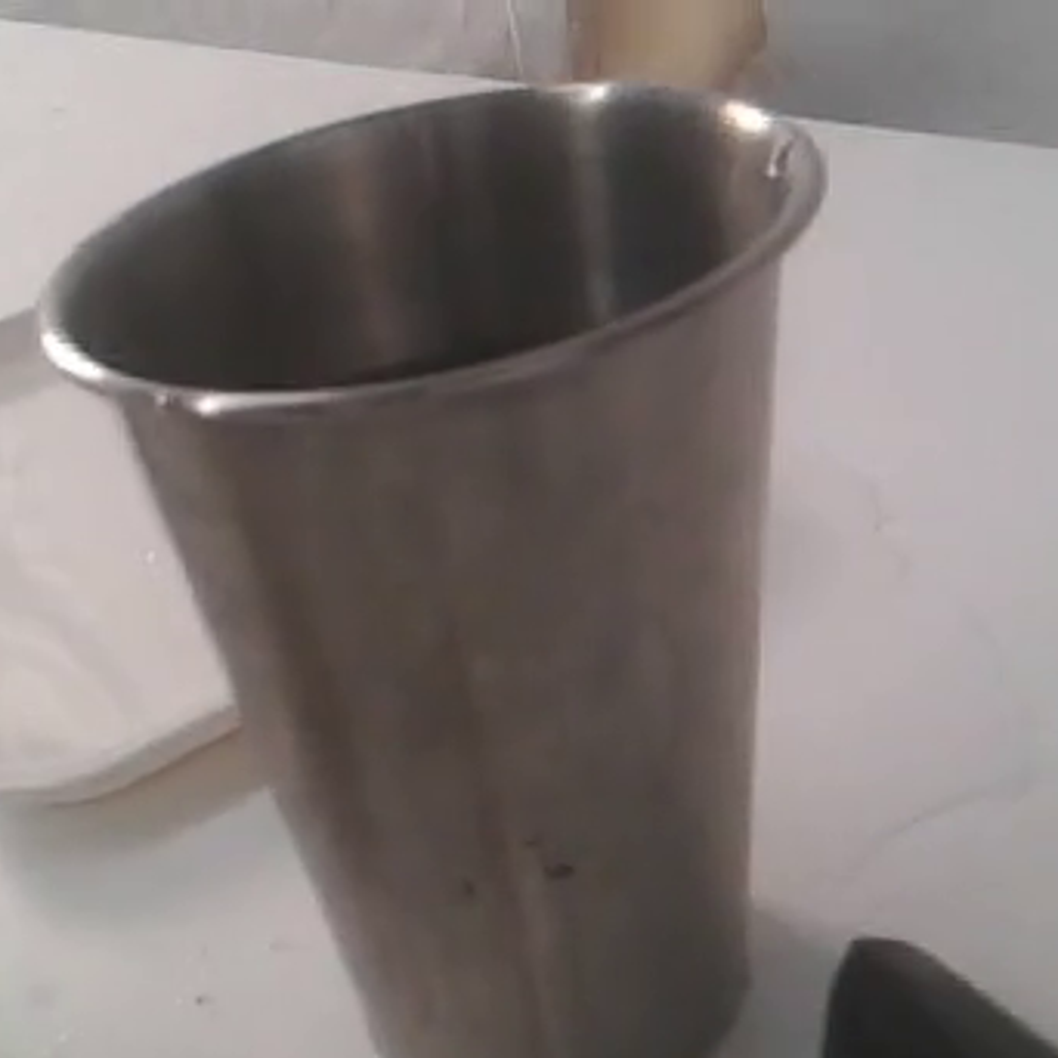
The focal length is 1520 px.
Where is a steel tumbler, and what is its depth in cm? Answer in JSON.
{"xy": [462, 620], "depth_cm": 14.9}
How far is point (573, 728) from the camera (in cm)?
16.3
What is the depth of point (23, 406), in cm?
47.8
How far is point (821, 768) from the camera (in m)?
0.257
